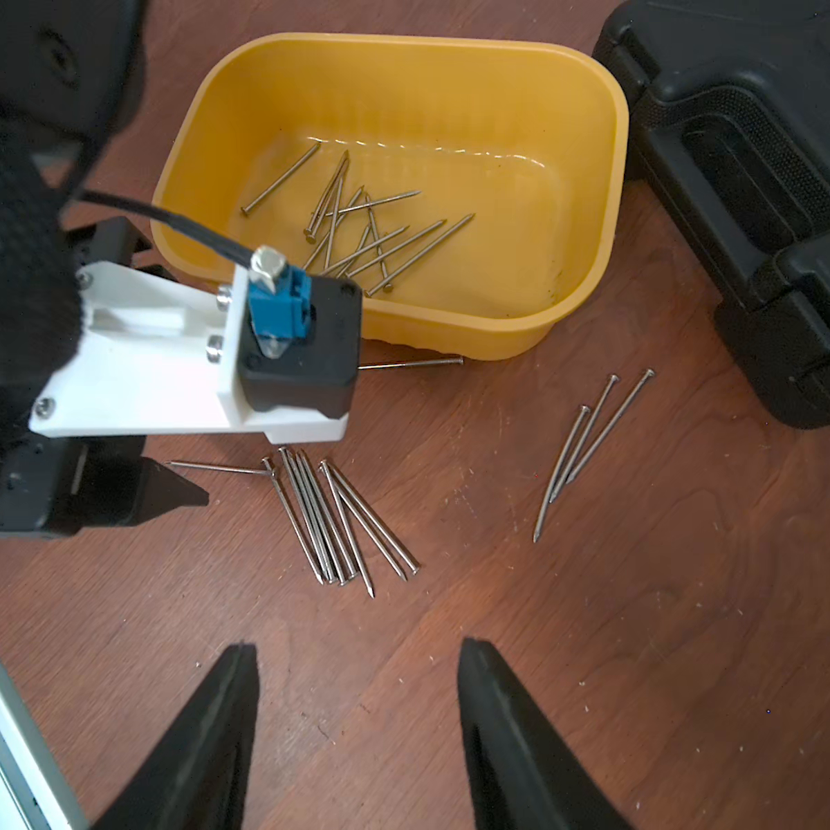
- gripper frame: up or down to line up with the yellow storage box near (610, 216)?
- up
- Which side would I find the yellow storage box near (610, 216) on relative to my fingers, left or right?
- right
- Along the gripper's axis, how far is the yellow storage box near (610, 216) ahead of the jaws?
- 16.9 cm
